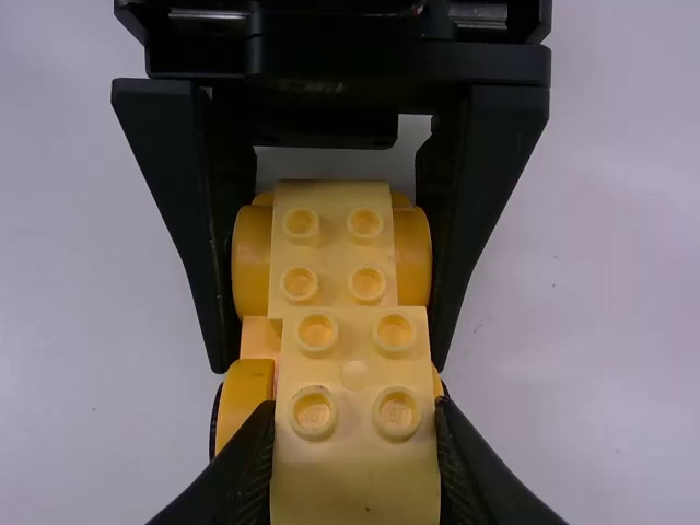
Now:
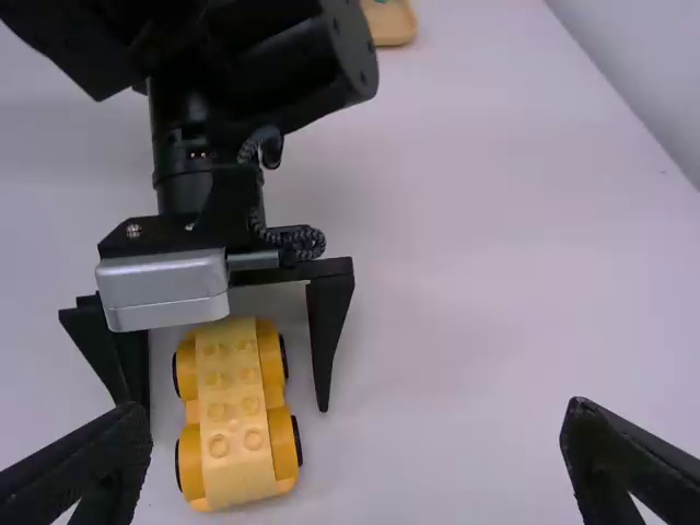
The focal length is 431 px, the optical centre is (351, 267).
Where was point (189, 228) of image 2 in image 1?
moved
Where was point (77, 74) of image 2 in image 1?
moved
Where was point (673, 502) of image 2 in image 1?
on the gripper
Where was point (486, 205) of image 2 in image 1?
out of view
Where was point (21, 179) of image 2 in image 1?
out of view
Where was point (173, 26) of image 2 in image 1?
moved
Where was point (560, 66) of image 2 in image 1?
out of view
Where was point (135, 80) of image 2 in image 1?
moved
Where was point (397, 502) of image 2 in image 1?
out of view
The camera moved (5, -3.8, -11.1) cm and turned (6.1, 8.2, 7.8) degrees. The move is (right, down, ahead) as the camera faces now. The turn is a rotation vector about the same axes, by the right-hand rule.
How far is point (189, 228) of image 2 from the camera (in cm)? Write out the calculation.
Match in image 1: it moved, so can't triangulate
Depth ≈ 17.1 cm
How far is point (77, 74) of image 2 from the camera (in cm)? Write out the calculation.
Match in image 1: it moved, so can't triangulate
Depth ≈ 18.7 cm
